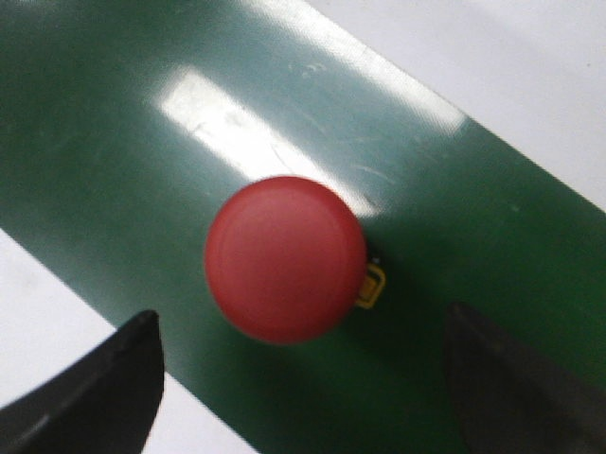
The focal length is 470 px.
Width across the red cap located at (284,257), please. around 4.0 cm
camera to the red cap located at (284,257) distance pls around 11.1 cm
